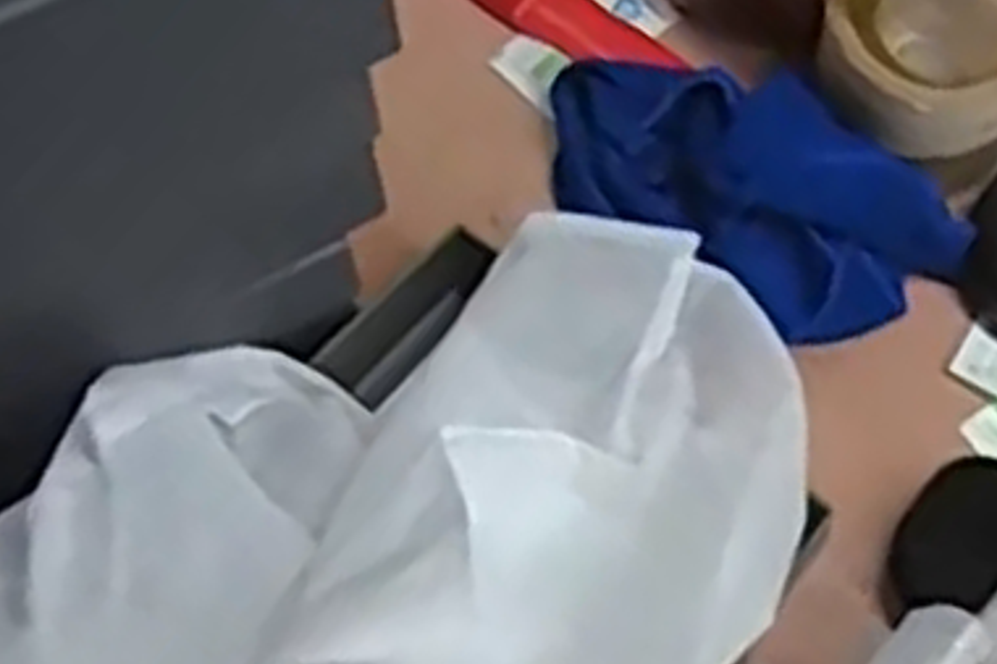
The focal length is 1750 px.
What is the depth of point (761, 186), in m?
0.666
